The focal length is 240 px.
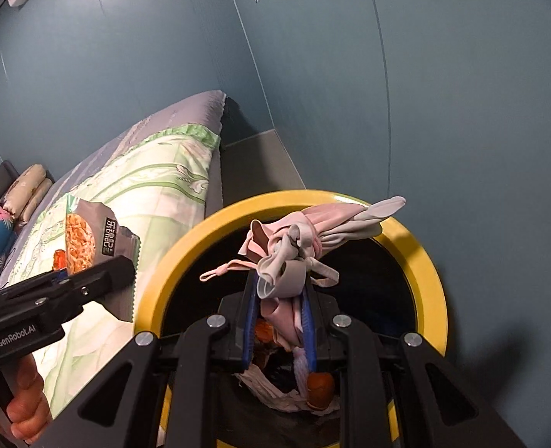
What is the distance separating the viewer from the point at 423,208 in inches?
8.85

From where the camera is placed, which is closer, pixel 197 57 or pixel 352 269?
pixel 352 269

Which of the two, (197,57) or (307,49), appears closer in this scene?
(307,49)

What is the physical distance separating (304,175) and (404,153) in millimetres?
864

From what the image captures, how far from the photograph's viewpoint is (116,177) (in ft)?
1.796

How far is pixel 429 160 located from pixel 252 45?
1403mm

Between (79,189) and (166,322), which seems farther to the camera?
(79,189)

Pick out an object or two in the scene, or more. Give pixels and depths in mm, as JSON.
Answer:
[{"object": "bed", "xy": [133, 181], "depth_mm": 472}, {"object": "yellow-rimmed trash bin", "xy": [413, 260], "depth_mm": 168}]

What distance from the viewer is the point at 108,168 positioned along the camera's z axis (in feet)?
2.175

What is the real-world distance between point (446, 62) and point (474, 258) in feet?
0.535

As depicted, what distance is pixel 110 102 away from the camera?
4.138 ft

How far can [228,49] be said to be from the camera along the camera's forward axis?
123.3cm

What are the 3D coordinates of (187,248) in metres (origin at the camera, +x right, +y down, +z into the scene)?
(-0.095, 0.027, 0.245)

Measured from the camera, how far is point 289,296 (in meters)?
0.103

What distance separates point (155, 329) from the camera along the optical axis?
0.192m

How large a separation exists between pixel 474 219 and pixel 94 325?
0.434m

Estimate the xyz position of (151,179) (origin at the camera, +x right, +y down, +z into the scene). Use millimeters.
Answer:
(-273, -96, 462)

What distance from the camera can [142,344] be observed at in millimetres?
65
